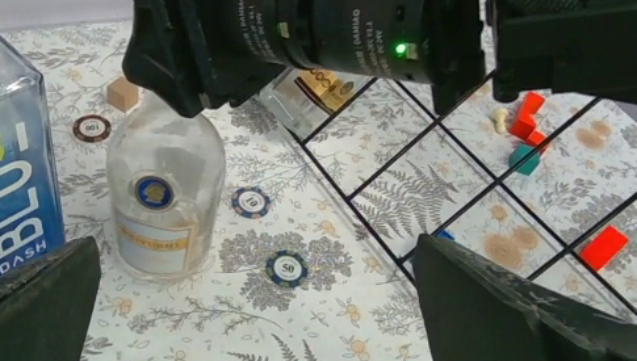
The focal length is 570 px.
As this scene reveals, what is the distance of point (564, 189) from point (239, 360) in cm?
46.5

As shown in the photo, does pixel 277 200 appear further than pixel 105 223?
Yes

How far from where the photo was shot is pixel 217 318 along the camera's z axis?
1.600 ft

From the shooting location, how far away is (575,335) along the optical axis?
83 millimetres

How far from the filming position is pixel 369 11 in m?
0.216

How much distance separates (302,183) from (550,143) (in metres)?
0.365

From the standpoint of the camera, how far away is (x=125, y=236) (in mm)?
419

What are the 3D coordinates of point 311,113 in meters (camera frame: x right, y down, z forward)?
(-0.009, -0.073, 0.620)

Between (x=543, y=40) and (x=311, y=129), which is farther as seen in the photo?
(x=311, y=129)

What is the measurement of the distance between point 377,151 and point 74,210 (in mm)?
348

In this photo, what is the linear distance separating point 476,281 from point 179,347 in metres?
0.398

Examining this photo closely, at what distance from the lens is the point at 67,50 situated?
659 mm

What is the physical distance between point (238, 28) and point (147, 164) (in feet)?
0.497

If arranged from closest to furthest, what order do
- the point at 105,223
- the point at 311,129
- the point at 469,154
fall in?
the point at 105,223
the point at 311,129
the point at 469,154

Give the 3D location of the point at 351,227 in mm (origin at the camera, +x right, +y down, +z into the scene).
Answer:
(32, 49, 594)

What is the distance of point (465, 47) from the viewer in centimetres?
22.7

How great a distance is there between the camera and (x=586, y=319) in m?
0.092

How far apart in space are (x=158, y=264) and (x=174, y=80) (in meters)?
0.189

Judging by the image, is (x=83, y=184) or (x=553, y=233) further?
(x=553, y=233)

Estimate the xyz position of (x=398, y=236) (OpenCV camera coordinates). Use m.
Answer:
(0.082, 0.059, 0.603)

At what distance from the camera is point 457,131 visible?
0.744 metres

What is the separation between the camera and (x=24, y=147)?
10.37 inches

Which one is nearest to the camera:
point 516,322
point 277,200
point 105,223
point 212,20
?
point 516,322
